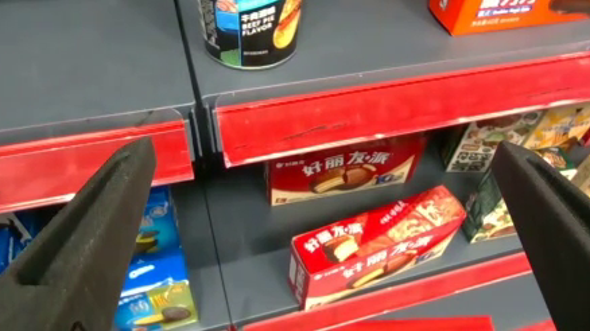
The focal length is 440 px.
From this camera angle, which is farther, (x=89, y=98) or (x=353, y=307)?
(x=353, y=307)

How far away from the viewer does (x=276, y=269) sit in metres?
0.670

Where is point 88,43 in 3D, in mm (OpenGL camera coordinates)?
(-147, 87, -313)

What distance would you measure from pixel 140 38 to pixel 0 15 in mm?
108

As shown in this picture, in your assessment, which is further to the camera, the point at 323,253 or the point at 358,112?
the point at 323,253

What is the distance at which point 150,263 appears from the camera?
1.725ft

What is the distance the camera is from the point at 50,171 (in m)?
0.266

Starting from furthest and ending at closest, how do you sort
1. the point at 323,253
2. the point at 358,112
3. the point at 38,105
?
the point at 323,253
the point at 358,112
the point at 38,105

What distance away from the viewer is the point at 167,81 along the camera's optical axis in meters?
0.295

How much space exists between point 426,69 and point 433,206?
350 millimetres

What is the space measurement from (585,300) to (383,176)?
69.4cm

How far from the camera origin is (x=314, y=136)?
1.080 ft

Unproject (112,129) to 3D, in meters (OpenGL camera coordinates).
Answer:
(-0.114, 0.022, -0.275)

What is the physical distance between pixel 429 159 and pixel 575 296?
772mm

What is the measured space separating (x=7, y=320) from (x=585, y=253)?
0.101 meters

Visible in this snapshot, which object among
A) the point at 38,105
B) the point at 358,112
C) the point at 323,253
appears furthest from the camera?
the point at 323,253

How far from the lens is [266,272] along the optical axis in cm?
66.6

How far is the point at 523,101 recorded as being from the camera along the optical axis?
1.194 ft

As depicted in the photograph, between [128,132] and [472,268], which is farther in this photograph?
[472,268]

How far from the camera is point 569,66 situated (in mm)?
353

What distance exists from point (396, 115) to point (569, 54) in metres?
0.148

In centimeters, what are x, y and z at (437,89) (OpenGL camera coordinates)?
(10.8, 5.8, -33.7)

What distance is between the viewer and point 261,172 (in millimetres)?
785
